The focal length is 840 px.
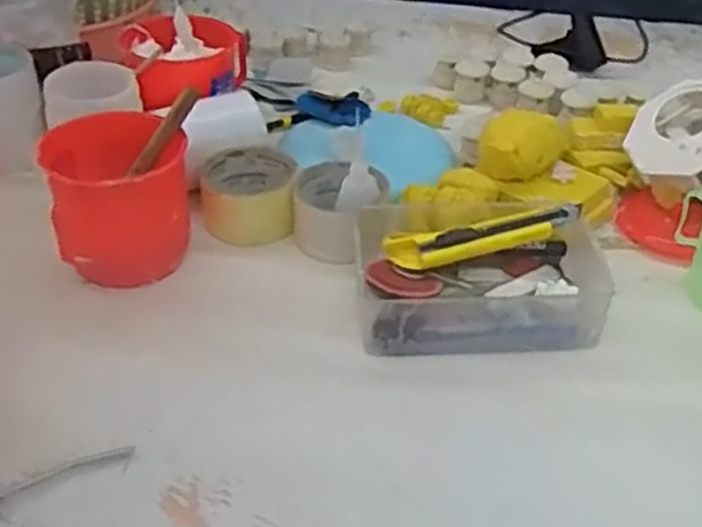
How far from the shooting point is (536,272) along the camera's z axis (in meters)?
0.73

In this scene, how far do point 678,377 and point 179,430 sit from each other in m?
0.38

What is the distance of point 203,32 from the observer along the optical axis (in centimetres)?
92.8

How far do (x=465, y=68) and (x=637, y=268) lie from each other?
35.7 centimetres

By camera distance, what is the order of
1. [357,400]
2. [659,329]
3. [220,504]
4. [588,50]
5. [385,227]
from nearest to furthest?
1. [220,504]
2. [357,400]
3. [659,329]
4. [385,227]
5. [588,50]

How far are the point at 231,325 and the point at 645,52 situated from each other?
745mm

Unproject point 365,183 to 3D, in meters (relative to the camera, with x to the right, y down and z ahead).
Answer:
(0.013, -0.071, 0.751)

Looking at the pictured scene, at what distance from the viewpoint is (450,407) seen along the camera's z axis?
0.61m

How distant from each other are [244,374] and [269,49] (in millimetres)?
565

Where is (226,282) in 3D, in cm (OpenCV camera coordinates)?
(-10.8, 1.6, 73.0)

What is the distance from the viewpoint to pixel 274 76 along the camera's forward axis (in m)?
1.03

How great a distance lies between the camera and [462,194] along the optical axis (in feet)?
2.47

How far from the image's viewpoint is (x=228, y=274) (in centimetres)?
74.2

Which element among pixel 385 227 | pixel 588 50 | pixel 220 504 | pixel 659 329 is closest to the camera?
pixel 220 504

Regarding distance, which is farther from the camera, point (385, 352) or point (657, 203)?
point (657, 203)

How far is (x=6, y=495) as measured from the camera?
54.5 centimetres

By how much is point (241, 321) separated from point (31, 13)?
0.46 m

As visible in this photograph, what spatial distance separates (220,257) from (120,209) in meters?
0.11

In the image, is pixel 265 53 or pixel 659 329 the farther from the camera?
pixel 265 53

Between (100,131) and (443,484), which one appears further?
(100,131)

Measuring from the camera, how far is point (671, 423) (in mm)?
615

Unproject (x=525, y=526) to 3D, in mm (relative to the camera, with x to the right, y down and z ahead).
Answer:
(112, 169, 535)

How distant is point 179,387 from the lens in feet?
2.05
